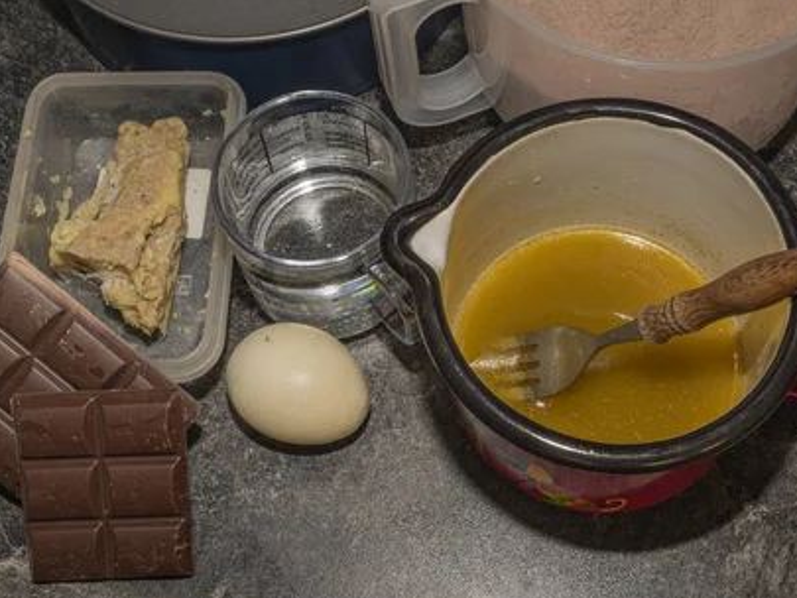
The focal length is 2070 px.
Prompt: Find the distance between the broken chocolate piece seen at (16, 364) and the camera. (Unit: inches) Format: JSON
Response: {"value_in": 31.3}

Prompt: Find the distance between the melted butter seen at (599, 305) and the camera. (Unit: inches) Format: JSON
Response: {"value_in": 30.9}

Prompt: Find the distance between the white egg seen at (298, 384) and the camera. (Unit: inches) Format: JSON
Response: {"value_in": 30.4}

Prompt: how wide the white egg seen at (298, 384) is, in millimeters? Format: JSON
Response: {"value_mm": 44}

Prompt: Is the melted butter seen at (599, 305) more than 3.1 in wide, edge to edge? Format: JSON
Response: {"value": true}

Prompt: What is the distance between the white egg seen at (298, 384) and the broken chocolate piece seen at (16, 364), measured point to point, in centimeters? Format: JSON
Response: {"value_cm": 11.0}

